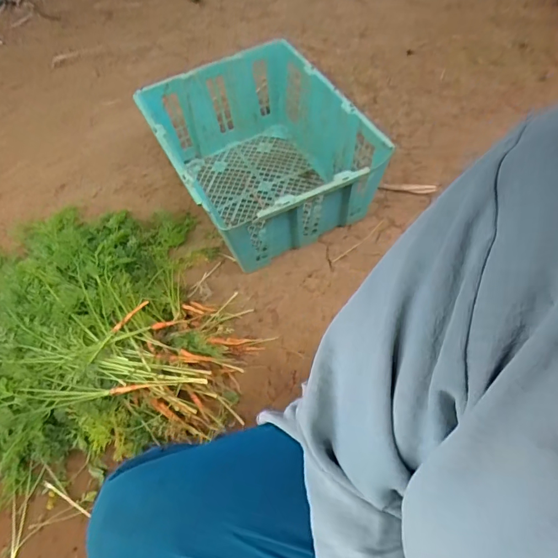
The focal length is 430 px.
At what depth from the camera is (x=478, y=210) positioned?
159mm

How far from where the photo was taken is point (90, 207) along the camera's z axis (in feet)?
3.50

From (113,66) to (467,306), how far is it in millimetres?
1557

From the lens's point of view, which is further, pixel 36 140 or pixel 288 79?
pixel 36 140

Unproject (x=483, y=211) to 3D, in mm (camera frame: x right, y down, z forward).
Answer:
(74, -24, 157)

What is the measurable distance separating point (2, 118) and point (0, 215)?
1.329ft

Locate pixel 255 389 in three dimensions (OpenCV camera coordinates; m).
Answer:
(-0.043, 0.203, 0.800)

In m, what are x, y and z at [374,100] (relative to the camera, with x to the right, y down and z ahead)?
(0.254, -0.477, 1.163)

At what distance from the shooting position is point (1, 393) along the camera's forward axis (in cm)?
75.7

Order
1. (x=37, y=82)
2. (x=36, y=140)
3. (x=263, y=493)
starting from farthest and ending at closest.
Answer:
1. (x=37, y=82)
2. (x=36, y=140)
3. (x=263, y=493)

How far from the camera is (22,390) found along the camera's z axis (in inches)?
30.00

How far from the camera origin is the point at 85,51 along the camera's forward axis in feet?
4.67

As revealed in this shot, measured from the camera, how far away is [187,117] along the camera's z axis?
42.12 inches

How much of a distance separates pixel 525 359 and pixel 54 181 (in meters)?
1.25

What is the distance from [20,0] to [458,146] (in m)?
1.67

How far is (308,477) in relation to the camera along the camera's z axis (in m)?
0.33

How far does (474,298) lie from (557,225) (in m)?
0.04

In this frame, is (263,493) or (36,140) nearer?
(263,493)

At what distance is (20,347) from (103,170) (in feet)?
1.78

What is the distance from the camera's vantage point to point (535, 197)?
0.14m

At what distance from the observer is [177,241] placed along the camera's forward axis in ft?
3.17

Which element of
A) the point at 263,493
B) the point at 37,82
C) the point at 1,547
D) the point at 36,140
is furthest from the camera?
the point at 37,82

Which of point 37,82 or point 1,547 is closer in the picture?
point 1,547
